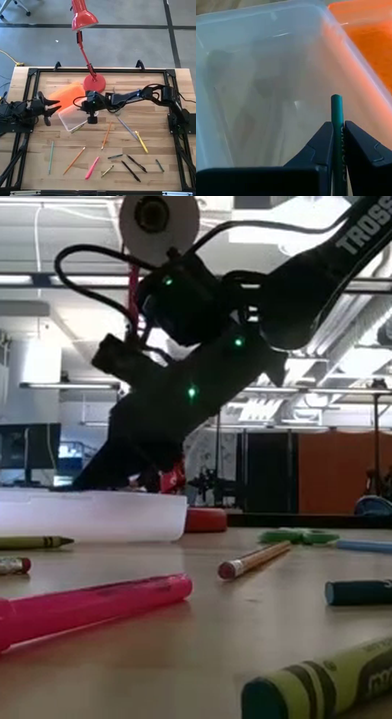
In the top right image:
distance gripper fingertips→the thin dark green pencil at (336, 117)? 0.5 in from the fingertips.
